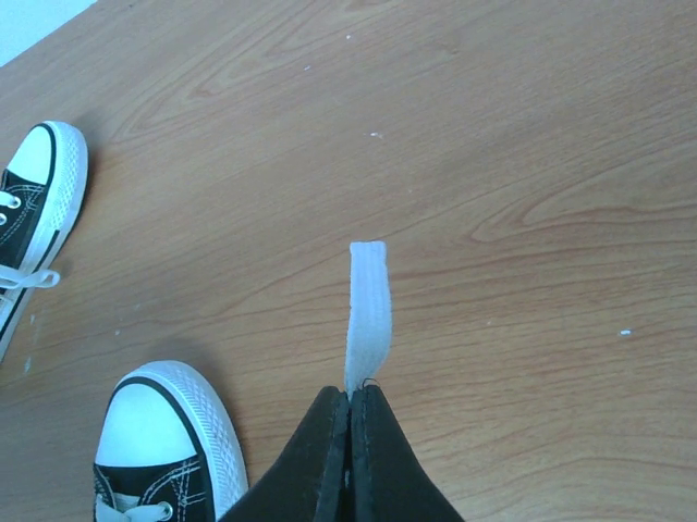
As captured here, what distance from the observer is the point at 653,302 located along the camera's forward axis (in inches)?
7.29

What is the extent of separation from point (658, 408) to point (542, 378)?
0.146ft

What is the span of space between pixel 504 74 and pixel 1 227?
1.268 ft

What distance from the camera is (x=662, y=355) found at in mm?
179

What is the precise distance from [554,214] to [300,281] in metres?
0.145

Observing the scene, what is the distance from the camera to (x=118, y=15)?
43.0cm

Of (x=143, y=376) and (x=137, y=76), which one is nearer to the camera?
(x=143, y=376)

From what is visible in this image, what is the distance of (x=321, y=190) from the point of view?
272mm

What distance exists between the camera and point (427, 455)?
8.10 inches

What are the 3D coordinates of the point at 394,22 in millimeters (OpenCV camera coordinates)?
(31, -160, 284)

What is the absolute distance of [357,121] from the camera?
27.5 centimetres

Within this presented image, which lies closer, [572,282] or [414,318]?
[572,282]

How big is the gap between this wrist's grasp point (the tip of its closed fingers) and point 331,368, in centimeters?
14.5

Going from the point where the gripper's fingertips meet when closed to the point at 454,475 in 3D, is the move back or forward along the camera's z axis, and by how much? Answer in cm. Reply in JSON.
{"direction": "forward", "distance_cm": 10.3}

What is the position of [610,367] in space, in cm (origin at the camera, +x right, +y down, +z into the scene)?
(11.5, 4.7, 18.5)

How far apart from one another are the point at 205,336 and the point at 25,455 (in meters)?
0.180

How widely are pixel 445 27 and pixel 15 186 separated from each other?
348mm

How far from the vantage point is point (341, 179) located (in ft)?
0.879

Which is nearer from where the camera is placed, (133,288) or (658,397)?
(658,397)

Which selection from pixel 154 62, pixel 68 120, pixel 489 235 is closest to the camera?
pixel 489 235

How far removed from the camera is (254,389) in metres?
0.253

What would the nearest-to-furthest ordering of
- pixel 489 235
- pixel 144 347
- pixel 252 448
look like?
pixel 489 235
pixel 252 448
pixel 144 347

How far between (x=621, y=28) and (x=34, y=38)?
1.916ft

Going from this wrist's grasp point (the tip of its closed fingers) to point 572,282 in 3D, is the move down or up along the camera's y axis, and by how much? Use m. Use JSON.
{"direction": "up", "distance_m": 0.023}

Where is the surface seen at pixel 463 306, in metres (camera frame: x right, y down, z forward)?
(0.058, 0.023, 0.218)

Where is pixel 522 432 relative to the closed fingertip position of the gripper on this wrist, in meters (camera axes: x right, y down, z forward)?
(0.078, 0.044, 0.097)

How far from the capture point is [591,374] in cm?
18.7
